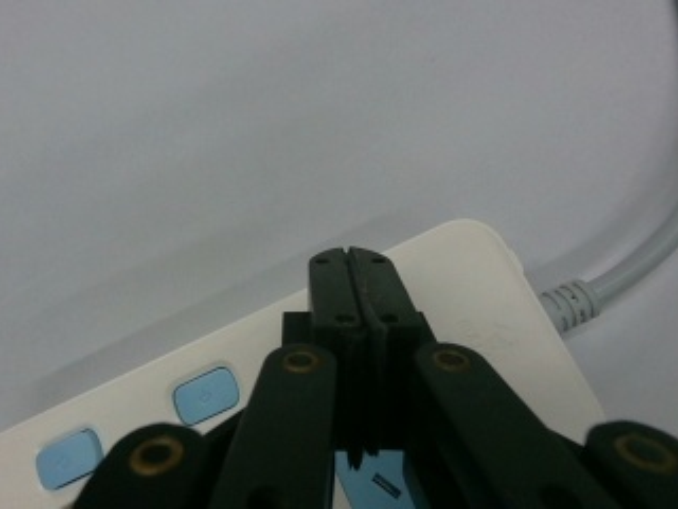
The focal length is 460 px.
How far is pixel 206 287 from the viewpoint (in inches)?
6.37

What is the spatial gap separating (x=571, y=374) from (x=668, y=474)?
69 millimetres

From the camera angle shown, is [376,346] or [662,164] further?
[662,164]

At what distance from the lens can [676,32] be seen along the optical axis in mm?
171

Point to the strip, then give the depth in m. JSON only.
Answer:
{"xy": [484, 308], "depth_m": 0.124}

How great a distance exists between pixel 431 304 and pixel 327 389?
6.6cm

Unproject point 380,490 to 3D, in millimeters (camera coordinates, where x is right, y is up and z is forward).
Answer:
(10, -58, 114)

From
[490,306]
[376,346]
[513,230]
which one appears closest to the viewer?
[376,346]

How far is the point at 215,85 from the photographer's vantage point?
7.08 inches

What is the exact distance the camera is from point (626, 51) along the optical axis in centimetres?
17.1

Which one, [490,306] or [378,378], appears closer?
[378,378]

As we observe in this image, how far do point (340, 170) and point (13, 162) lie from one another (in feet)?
0.44

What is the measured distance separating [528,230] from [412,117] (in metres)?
0.06

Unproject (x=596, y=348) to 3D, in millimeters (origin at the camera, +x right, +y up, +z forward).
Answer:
(81, -30, 149)

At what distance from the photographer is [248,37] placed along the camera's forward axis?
18.4cm

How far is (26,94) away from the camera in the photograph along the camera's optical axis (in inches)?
7.33

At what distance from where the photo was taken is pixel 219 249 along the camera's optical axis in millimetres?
165

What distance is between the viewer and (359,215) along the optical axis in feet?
0.54
